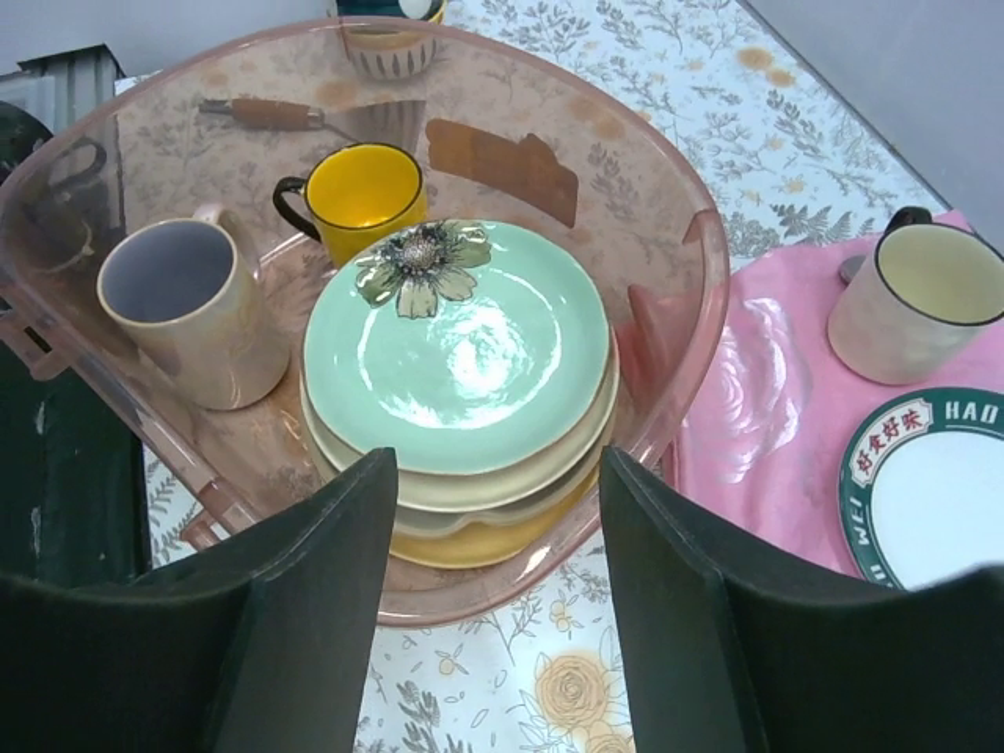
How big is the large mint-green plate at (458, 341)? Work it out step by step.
Actual span ≈ 19.3 cm
Edge pixels: (306, 339), (607, 355)
Apparent span = √((607 − 306)² + (355 − 339)²) = 301 px
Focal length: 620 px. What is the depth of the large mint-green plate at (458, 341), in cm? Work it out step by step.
Depth = focal length × actual span / apparent span = 620 × 19.3 / 301 = 39.8 cm
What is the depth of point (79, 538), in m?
0.422
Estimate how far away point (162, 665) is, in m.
0.051
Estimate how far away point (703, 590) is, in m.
0.071
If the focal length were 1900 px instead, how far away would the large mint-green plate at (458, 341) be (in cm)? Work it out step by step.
Depth = focal length × actual span / apparent span = 1900 × 19.3 / 301 = 121.8 cm
